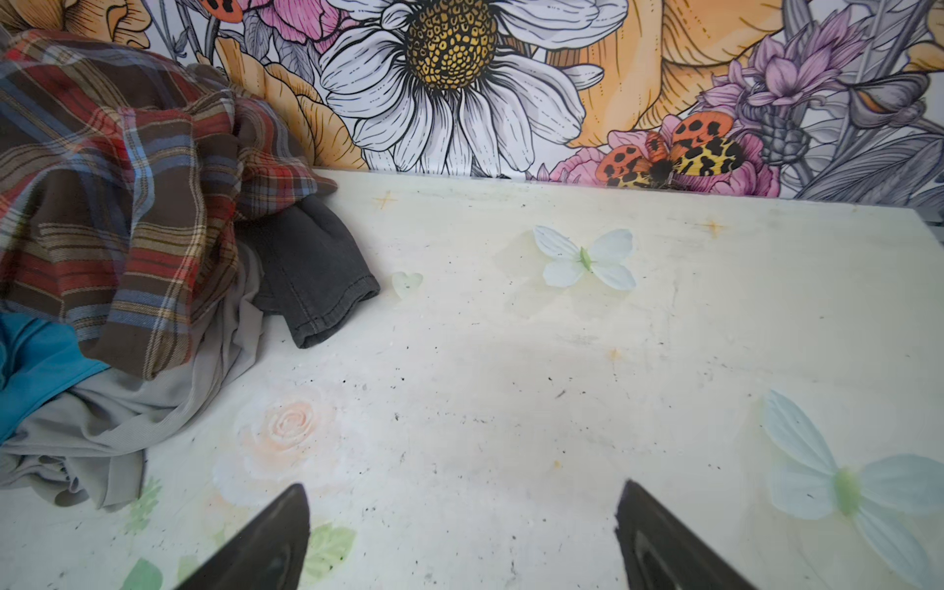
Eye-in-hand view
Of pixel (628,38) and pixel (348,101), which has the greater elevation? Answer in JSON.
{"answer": "pixel (628,38)"}
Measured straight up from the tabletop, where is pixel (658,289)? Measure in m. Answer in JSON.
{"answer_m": 0.000}
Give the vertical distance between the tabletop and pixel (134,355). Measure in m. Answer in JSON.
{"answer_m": 0.092}
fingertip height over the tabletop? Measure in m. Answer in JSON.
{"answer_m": 0.153}
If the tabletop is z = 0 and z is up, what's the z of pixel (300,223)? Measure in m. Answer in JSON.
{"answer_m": 0.035}
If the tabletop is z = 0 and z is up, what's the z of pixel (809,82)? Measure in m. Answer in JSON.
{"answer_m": 0.098}
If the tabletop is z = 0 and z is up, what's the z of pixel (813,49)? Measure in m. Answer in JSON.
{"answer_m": 0.122}
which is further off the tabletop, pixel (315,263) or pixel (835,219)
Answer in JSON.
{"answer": "pixel (315,263)"}
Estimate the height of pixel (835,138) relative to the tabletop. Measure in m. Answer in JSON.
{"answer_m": 0.050}
